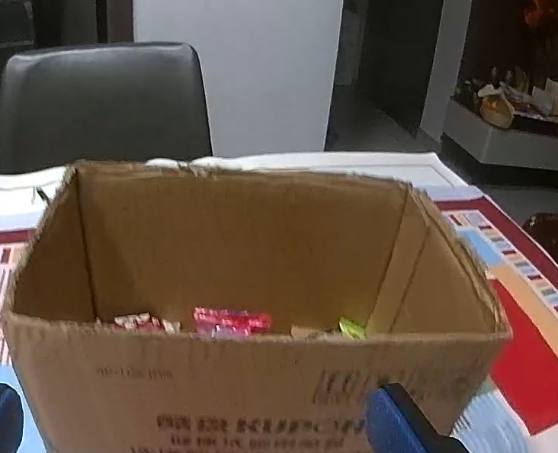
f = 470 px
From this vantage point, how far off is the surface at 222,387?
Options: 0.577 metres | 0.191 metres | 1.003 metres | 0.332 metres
0.191 metres
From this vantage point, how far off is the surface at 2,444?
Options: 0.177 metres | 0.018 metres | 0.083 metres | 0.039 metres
0.083 metres
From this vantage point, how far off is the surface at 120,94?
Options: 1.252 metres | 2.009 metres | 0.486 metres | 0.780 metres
0.780 metres
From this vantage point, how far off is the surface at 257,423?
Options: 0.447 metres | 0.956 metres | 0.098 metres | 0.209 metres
0.209 metres
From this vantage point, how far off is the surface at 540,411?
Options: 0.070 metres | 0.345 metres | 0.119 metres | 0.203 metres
0.345 metres
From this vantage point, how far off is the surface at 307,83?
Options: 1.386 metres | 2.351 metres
1.386 metres
